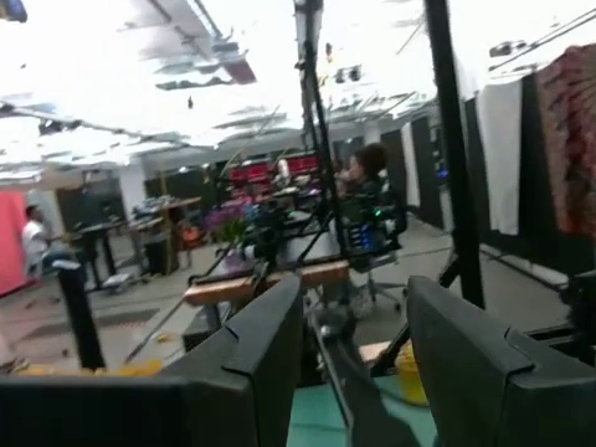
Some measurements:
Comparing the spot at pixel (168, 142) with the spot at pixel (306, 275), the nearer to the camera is the spot at pixel (306, 275).
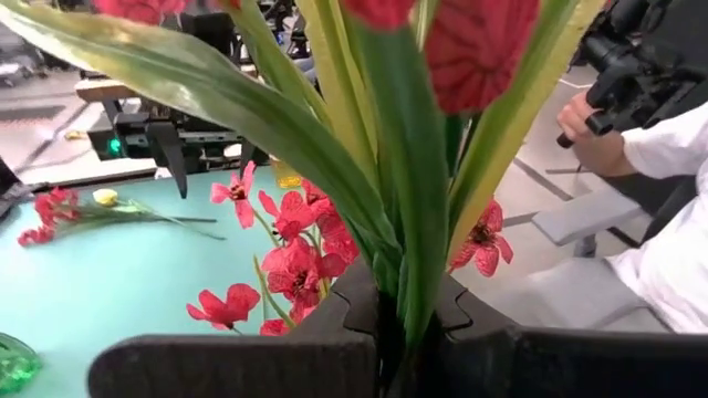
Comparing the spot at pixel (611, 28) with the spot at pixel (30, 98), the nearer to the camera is the spot at pixel (611, 28).
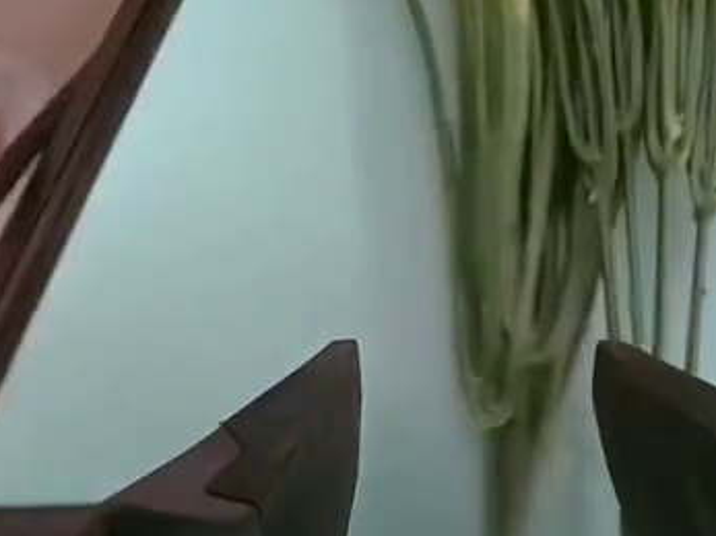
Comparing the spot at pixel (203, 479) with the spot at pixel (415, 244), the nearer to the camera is the spot at pixel (203, 479).
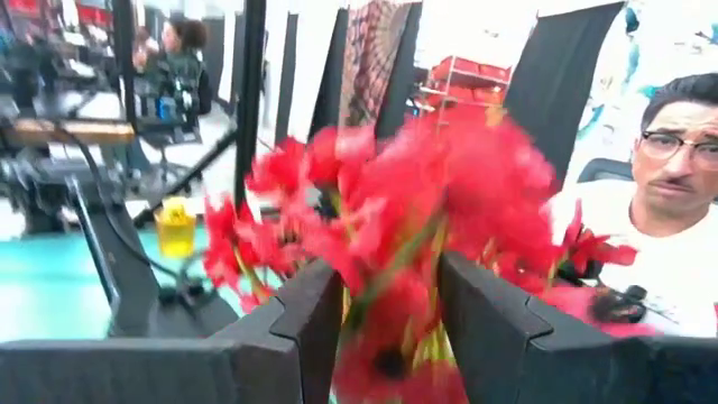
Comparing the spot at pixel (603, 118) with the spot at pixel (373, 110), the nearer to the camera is the spot at pixel (603, 118).
